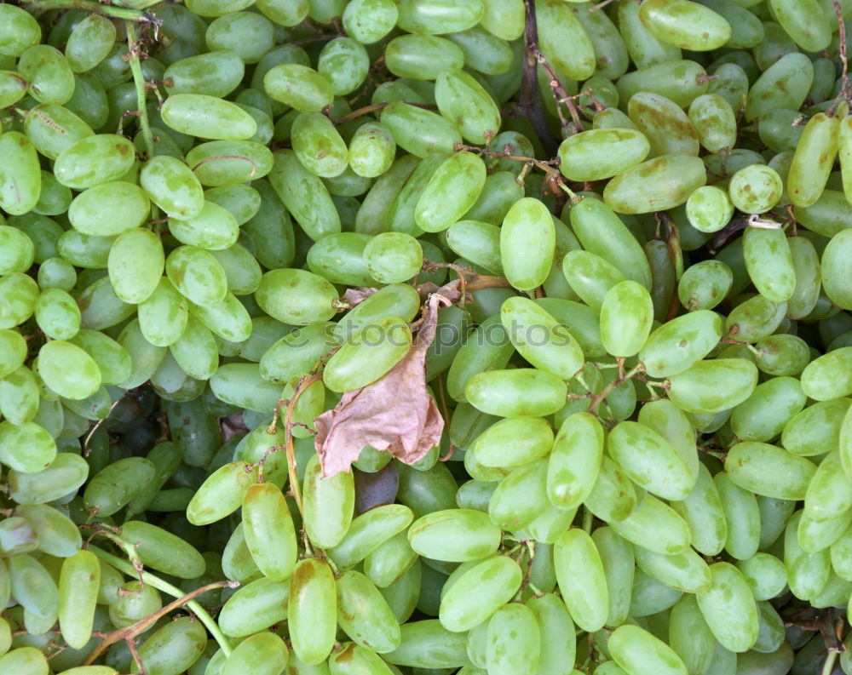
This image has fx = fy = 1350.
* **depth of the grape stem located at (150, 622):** 31.2 cm
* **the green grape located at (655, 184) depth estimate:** 31.3 cm
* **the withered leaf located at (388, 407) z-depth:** 30.4 cm
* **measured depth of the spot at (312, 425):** 30.9 cm
